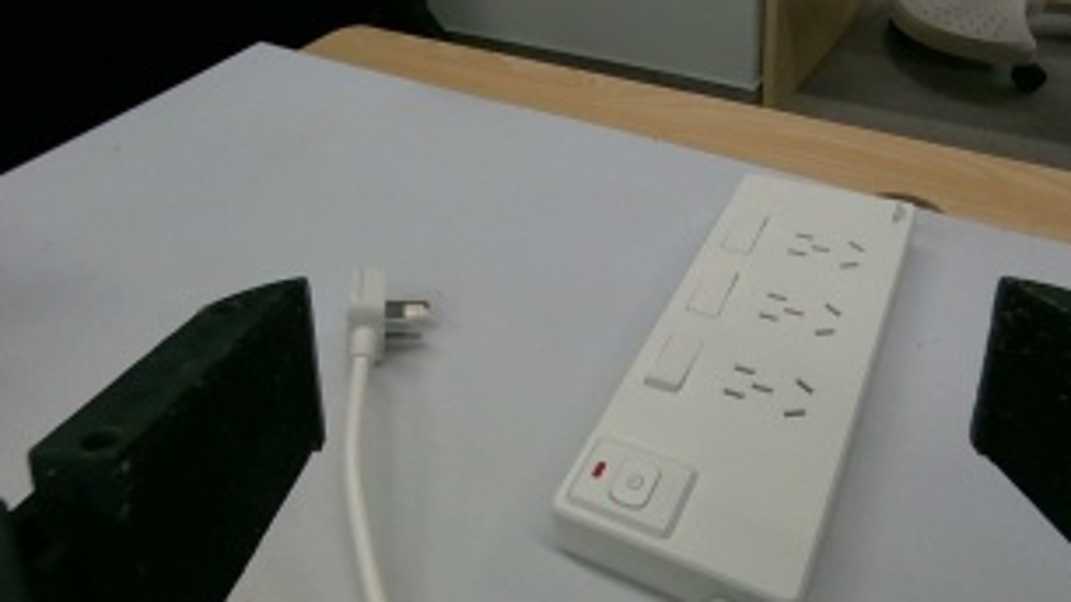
Width of the white power strip at (x=694, y=502) please. Report lengths in metres.
0.085
Of the plug at (x=383, y=320) and the white power strip at (x=694, y=502), which sits deeper in the scene?
plug
